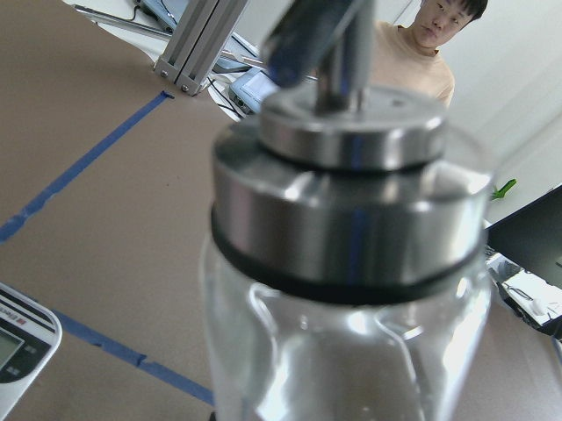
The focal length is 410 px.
the point at (90, 216) vs the point at (1, 224) closest	point at (1, 224)
depth reading for the point at (494, 330) (centimetres)	65.4
true distance the point at (1, 224) to the point at (236, 319) (centimetres)	18.7
true distance the point at (6, 261) to the point at (74, 26) (centimetres)	37.1
the point at (74, 26) camera distance (centimetres)	52.1
estimated depth of the point at (311, 17) (centimetres)	24.9
the point at (236, 319) camera range (centimetres)	27.5
